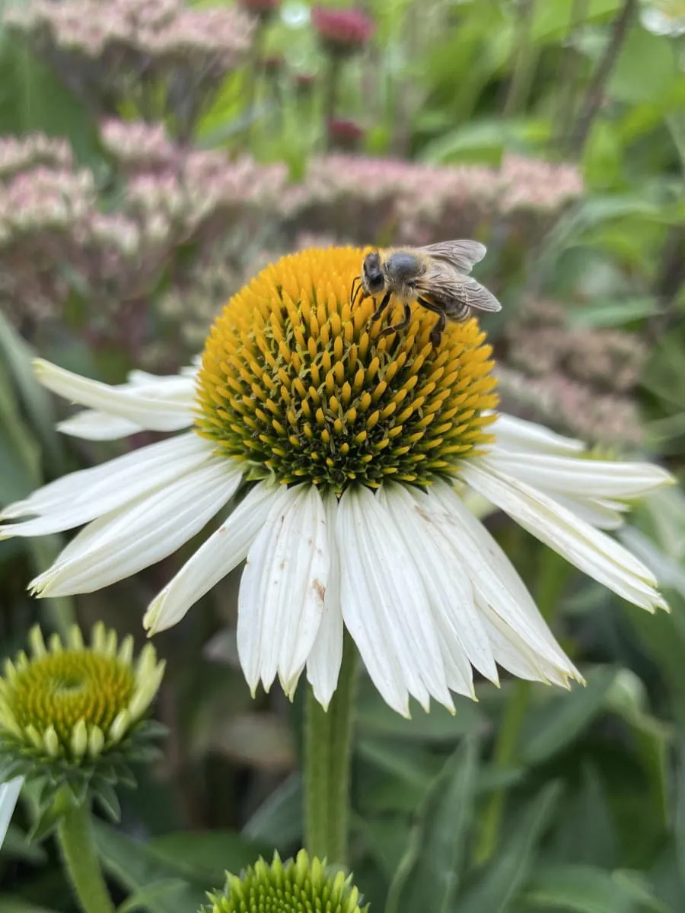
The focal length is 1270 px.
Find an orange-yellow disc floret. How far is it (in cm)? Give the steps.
Location: (341, 382)
Edge pixels: (206, 348), (492, 417)
Size in pixels = √((492 - 206)² + (417 - 348)²) = 294 px
Actual size ≈ 3.1 cm
Distance = focal length · actual size / size in pixels = 1270 · 3.1 / 294 = 13.4 cm
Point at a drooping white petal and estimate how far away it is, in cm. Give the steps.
Location: (387, 606)
Edge pixels: (351, 488), (425, 707)
Size in pixels = √((425 - 351)² + (707 - 488)²) = 231 px
Actual size ≈ 2.2 cm
Distance = focal length · actual size / size in pixels = 1270 · 2.2 / 231 = 12.1 cm
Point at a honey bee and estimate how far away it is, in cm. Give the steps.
Location: (425, 283)
Edge pixels: (353, 281), (494, 296)
Size in pixels = √((494 - 353)² + (296 - 281)²) = 142 px
Actual size ≈ 1.5 cm
Distance = focal length · actual size / size in pixels = 1270 · 1.5 / 142 = 13.4 cm
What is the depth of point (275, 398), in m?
0.133
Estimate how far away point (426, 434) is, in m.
0.133
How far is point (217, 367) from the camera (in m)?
0.138
